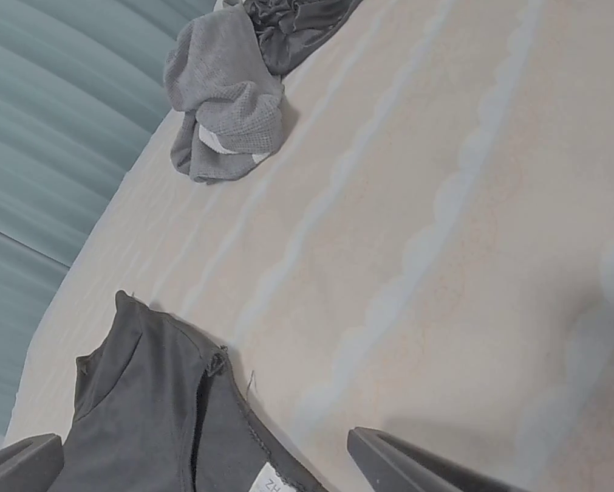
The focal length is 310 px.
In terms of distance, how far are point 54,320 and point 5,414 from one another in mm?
1690

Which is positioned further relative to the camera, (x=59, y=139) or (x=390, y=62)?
(x=59, y=139)

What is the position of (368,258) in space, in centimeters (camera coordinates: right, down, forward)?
(3.1, 0.6, 16.3)

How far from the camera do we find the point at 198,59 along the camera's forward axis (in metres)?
0.294

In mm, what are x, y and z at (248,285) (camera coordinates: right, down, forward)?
(-38, 26, 210)

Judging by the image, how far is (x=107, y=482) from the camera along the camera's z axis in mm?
175

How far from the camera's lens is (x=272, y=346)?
0.169 metres

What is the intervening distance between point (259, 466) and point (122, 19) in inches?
63.05

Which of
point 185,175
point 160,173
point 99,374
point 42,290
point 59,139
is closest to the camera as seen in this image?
point 99,374

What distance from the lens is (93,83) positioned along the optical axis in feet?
3.501

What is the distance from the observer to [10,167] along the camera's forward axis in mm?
959

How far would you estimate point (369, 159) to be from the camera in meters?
0.200

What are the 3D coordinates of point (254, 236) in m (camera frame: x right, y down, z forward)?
(-0.038, -0.008, 0.236)

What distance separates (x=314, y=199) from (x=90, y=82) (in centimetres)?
140.4

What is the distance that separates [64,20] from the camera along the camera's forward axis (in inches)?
35.37

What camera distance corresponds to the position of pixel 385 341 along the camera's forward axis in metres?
0.135

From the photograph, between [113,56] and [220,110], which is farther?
[113,56]

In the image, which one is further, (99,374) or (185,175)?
(185,175)

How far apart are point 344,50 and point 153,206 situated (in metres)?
0.369

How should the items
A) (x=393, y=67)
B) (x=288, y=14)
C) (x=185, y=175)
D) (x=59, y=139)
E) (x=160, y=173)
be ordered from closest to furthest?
(x=393, y=67)
(x=288, y=14)
(x=185, y=175)
(x=160, y=173)
(x=59, y=139)

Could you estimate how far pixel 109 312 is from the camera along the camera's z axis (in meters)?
0.372

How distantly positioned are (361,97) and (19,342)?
2.040 meters

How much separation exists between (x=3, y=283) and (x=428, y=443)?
184.9cm
